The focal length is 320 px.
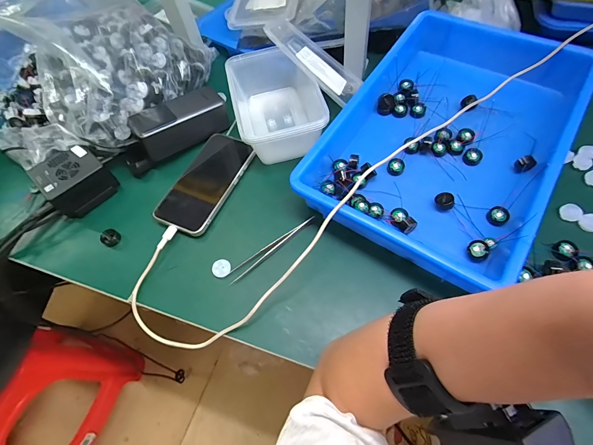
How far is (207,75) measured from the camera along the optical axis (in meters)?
0.554

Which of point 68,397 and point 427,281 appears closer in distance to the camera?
point 427,281

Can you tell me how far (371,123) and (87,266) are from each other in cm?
42.5

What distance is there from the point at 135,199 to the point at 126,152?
0.252 ft

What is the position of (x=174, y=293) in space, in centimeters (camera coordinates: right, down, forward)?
(-14.4, 8.4, 38.6)

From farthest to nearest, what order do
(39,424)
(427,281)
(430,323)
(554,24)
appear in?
(39,424)
(554,24)
(427,281)
(430,323)

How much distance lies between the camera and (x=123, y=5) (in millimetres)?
504

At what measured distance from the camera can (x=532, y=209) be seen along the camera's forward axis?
339 mm

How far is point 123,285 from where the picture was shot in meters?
0.389

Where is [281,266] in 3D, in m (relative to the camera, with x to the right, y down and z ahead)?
(-0.018, 0.053, 0.393)

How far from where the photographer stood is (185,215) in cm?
41.0

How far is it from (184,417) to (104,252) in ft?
2.513

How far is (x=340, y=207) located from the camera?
0.339 meters

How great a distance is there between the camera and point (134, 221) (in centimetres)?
43.7

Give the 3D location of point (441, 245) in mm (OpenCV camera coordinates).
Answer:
(169, 27, 372)

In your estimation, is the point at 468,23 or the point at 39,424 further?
the point at 39,424

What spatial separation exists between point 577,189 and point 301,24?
446 millimetres

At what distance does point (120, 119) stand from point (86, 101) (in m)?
0.044

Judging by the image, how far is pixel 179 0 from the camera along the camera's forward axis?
515mm

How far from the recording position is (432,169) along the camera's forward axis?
41.6 cm

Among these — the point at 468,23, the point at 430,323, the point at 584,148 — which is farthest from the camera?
the point at 468,23

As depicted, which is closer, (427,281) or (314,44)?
(427,281)

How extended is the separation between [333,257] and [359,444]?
202 mm
